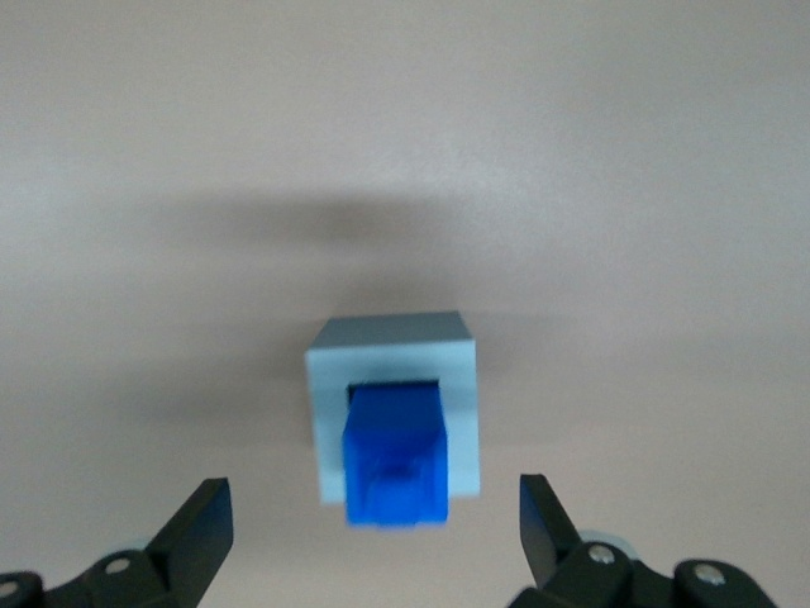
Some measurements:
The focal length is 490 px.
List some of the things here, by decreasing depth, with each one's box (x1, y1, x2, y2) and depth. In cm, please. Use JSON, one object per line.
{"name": "light blue square block", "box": [305, 312, 480, 503], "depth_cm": 26.2}
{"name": "blue block", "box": [343, 383, 448, 526], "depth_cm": 21.2}

